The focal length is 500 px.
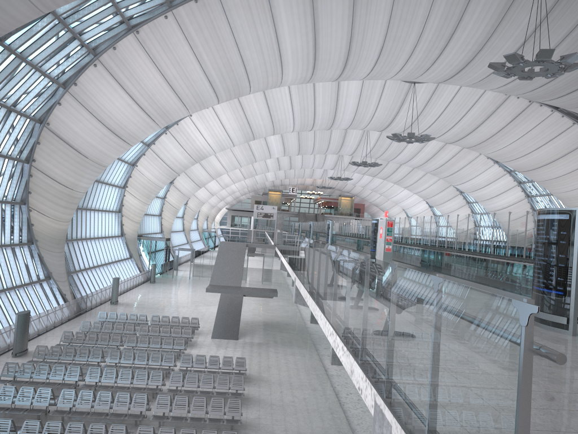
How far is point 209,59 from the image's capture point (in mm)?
27050

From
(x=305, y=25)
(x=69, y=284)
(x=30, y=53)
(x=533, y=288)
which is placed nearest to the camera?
(x=533, y=288)

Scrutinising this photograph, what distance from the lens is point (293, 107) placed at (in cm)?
4518

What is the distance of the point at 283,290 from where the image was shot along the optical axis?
4885 cm

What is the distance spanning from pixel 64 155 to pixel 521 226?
2379cm

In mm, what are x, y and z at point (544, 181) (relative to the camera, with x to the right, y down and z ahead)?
(26425, -3700, 51674)

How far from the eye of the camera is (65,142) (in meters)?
27.3

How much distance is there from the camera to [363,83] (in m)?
42.9

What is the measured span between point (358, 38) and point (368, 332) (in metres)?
26.0

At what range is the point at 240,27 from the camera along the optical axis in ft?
84.5

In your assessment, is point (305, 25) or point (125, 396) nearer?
point (125, 396)

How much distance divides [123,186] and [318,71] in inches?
880

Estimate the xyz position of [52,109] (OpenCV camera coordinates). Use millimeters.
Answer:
(-12084, -5459, 25545)

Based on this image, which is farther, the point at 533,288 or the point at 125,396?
the point at 125,396

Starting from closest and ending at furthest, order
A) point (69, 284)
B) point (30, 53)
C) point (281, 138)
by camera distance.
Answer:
point (30, 53), point (69, 284), point (281, 138)

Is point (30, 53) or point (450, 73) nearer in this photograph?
point (30, 53)

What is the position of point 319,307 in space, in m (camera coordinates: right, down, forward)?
(0.49, 1.47, 8.15)

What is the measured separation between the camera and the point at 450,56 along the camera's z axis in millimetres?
29872

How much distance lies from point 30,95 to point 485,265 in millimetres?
21302

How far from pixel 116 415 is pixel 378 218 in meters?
11.5

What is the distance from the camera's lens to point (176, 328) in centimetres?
2494

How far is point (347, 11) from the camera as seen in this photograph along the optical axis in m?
25.9

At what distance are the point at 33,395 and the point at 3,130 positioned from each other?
536 inches
